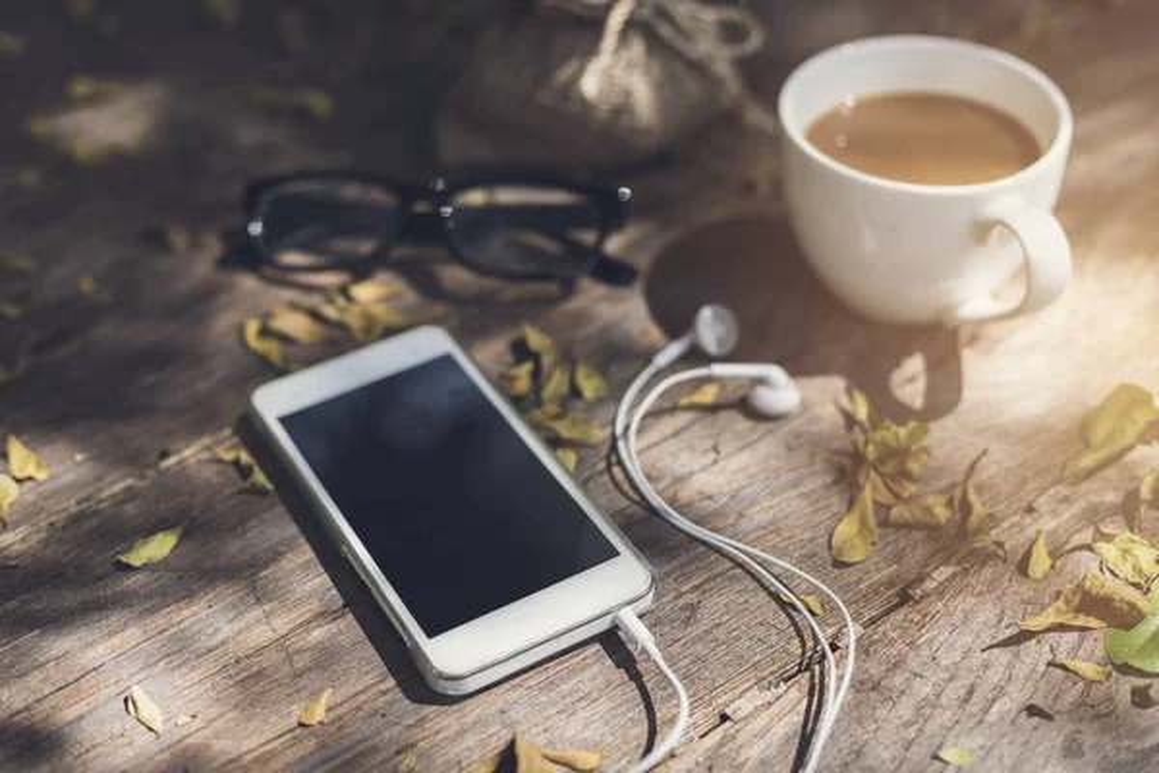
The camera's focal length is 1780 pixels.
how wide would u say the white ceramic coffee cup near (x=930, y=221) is I'd say 9.6 centimetres.
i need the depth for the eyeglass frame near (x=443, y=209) 63.5 centimetres, roughly.
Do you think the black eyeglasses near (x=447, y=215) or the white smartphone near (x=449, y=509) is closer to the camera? It's the white smartphone.
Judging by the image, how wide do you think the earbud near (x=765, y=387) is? That'd be about 1.5 centimetres.
